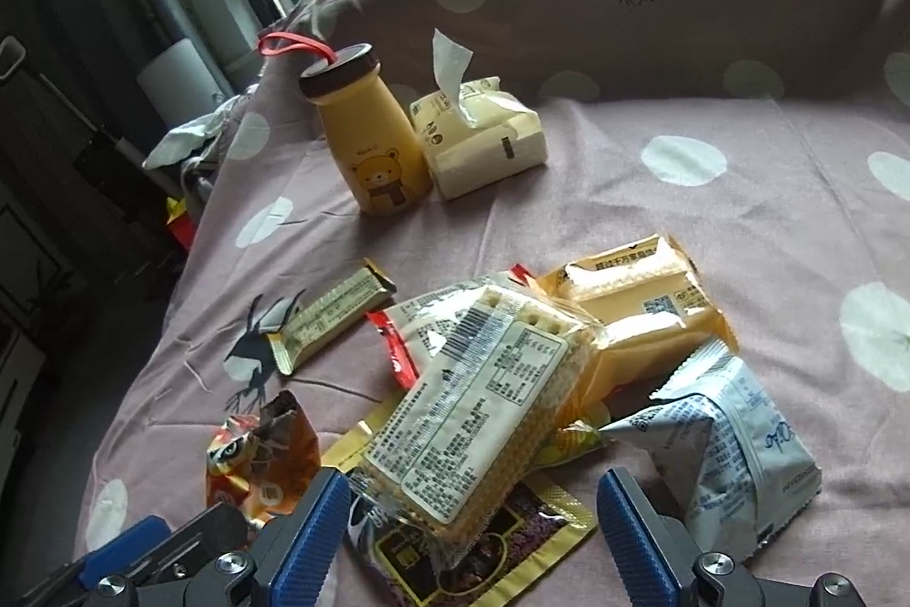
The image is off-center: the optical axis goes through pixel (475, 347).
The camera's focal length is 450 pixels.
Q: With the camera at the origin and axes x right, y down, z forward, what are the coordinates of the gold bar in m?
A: (-0.097, -0.026, 0.282)
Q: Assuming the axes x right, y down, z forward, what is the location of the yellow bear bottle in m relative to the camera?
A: (-0.078, -0.160, 0.301)
